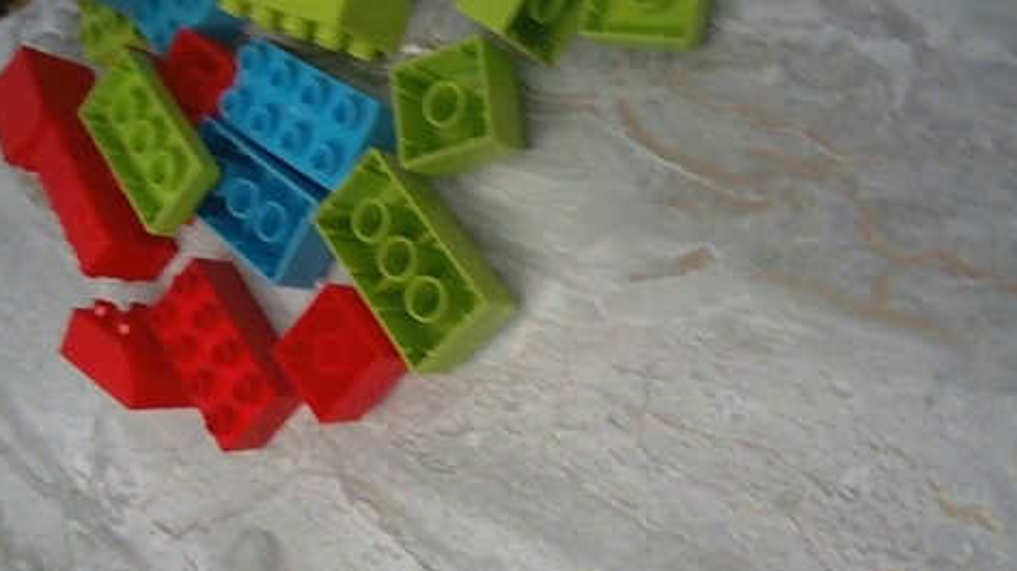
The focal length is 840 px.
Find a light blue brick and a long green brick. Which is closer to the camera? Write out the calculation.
Light blue brick: at (289, 106), depth ≈ 27.4 cm
Long green brick: at (427, 283), depth ≈ 24.4 cm
Comparison: 24.4 < 27.4
Closer: long green brick
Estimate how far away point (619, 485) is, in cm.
23.2
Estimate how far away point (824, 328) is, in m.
0.21
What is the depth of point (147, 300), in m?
0.34
